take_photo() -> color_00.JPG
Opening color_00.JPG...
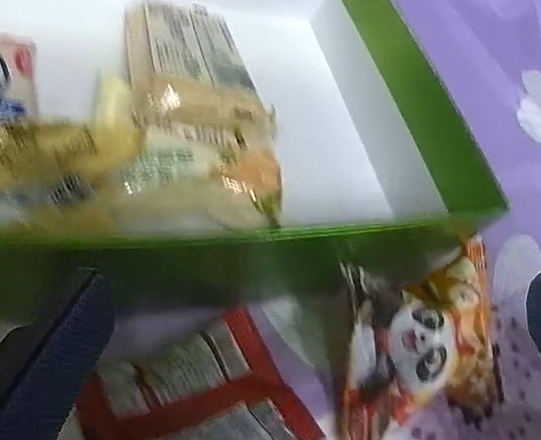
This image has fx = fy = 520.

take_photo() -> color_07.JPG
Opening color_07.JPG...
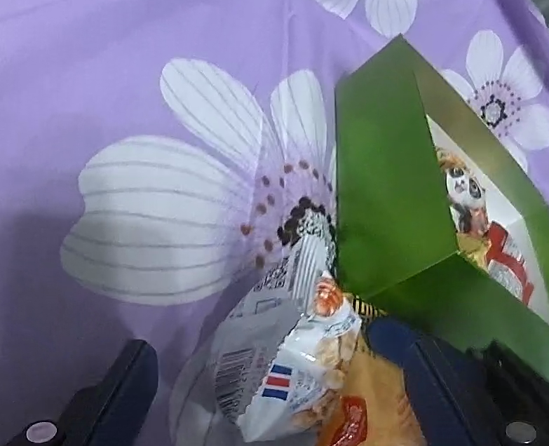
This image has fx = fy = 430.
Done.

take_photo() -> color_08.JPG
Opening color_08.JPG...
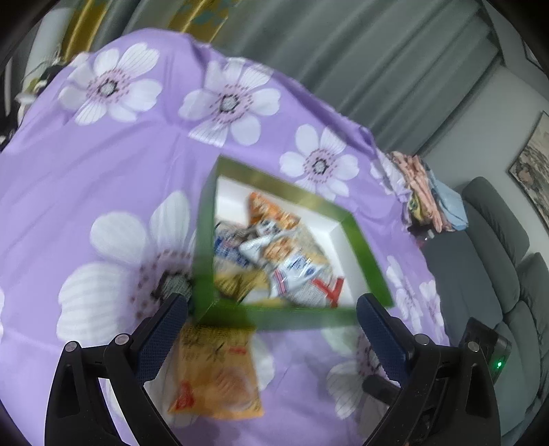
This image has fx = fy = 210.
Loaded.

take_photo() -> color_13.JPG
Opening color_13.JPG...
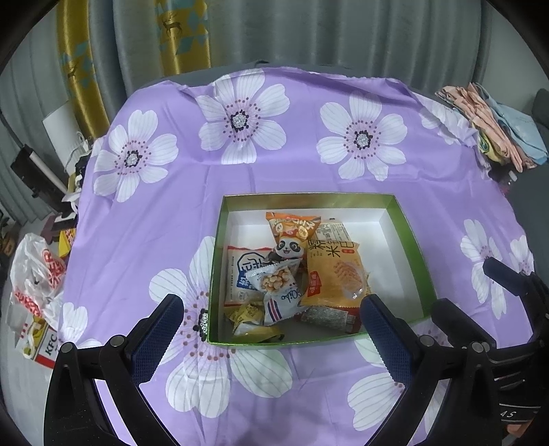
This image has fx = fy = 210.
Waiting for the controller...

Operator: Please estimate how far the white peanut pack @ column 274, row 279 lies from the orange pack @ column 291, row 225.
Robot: 3.5 inches
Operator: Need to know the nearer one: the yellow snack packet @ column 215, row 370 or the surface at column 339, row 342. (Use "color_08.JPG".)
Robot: The yellow snack packet @ column 215, row 370
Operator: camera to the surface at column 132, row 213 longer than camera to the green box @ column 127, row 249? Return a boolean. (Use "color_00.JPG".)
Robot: True
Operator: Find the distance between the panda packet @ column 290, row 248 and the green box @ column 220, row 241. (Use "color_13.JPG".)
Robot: 3.5 inches
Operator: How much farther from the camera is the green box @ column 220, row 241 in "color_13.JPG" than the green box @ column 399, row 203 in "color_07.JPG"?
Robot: 2.2 inches
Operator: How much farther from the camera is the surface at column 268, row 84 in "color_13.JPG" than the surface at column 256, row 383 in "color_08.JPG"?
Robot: 9.3 inches
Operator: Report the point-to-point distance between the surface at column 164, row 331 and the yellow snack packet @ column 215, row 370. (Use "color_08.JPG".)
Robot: 3.3 inches
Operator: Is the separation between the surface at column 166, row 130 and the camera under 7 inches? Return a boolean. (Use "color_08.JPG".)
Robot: False
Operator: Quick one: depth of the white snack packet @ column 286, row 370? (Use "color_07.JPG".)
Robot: 4.6 inches
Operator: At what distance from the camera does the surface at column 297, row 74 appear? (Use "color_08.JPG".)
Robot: 28.4 inches
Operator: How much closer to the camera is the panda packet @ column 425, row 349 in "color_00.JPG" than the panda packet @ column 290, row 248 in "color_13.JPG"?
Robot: 3.2 inches
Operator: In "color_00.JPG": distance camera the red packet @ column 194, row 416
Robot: 6.6 inches
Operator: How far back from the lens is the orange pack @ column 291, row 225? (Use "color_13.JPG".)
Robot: 11.6 inches
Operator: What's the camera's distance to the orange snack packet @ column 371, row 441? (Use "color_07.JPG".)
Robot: 5.8 inches
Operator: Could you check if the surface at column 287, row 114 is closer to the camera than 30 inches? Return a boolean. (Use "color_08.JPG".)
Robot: True
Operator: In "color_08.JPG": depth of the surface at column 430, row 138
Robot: 42.7 inches
